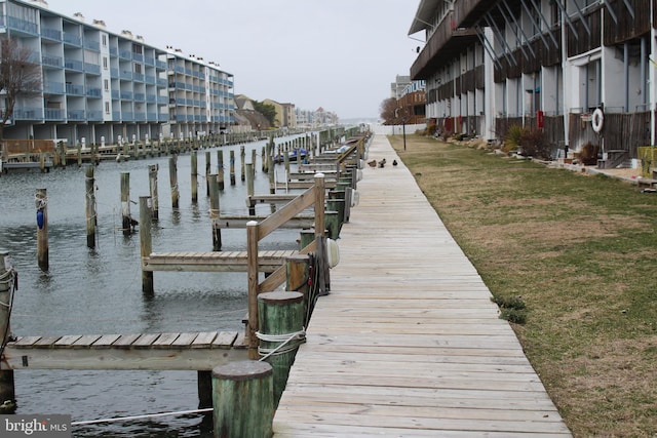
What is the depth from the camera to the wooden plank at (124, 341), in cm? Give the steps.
Opposite edges: (112, 345), (140, 334)
Actual span across the line of sight ≈ 33.8 cm
Apparent span = √((140 − 112)² + (345 − 334)²) = 30 px
Focal length ≈ 810 px
Depth = focal length × actual span / apparent span = 810 × 33.8 / 30 = 912.6 cm
